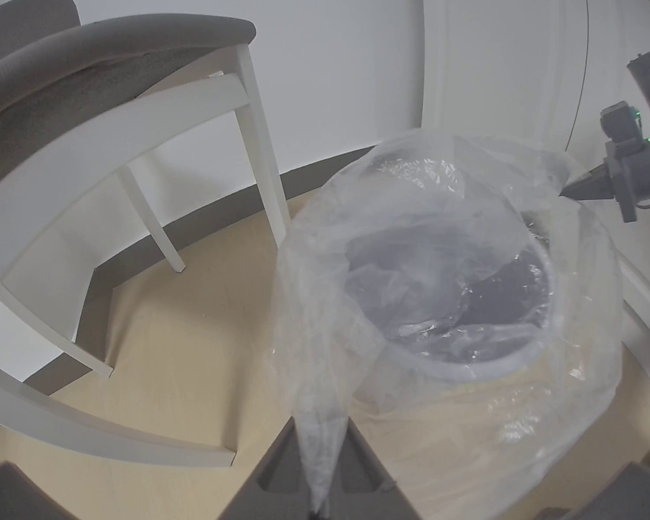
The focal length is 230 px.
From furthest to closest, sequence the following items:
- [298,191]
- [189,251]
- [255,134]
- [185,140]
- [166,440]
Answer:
[298,191]
[189,251]
[185,140]
[255,134]
[166,440]

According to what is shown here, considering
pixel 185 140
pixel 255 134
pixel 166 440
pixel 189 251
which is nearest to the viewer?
pixel 166 440

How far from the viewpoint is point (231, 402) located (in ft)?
1.025

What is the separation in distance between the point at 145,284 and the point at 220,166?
0.403 m

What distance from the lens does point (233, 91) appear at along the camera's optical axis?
0.197m

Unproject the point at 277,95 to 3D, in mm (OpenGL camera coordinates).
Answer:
(-128, 462, -560)

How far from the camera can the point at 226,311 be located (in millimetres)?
452

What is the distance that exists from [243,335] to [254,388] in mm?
109

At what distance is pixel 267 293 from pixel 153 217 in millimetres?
333

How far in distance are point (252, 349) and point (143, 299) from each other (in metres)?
0.384

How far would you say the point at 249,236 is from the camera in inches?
25.10

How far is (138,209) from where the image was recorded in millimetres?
423

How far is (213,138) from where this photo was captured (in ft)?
1.761

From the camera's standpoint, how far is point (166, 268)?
0.581 meters

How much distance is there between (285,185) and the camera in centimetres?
73.2

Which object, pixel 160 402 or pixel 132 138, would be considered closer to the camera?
pixel 132 138

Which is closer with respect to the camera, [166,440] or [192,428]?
[166,440]

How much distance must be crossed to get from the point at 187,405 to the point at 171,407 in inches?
1.39

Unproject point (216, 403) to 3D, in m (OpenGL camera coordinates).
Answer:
(-0.185, -0.238, -0.311)

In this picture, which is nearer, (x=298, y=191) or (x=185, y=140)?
(x=185, y=140)

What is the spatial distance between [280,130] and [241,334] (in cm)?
57.2

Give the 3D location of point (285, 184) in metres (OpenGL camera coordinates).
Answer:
(-0.127, 0.250, -0.731)

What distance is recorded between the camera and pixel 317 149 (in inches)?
28.42
